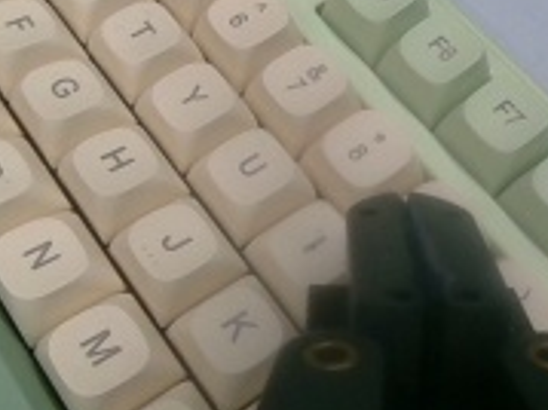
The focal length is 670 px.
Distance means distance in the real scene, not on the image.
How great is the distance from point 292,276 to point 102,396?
1.36 inches

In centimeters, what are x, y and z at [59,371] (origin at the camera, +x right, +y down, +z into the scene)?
(-3.2, 2.5, 10.2)

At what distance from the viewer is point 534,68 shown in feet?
0.605

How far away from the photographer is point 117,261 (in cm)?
11.6

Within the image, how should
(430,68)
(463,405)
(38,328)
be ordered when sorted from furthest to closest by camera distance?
(430,68) → (38,328) → (463,405)

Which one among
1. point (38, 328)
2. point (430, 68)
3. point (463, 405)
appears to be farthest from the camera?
point (430, 68)

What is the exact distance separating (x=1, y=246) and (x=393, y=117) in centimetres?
7.2

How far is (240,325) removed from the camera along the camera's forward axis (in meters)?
0.107

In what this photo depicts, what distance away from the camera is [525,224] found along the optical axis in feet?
0.393

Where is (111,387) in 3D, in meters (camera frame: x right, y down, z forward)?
(-0.024, 0.027, 0.101)

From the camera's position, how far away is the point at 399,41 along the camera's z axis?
0.133 m

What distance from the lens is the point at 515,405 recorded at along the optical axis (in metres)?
0.065

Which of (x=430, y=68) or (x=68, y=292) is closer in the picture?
(x=68, y=292)

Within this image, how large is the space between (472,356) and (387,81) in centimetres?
7.5

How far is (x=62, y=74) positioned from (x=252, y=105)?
3.6 centimetres

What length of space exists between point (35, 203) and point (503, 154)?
0.083 metres

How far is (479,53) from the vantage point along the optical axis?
0.129 metres

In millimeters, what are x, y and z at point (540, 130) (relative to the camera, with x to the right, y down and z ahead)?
(50, -14, 121)

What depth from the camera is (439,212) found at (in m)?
0.094

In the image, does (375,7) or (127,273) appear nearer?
(127,273)

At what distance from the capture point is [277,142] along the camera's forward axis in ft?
0.406

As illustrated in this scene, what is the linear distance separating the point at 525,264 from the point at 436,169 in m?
0.024

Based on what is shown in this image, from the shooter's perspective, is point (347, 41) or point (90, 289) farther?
point (347, 41)
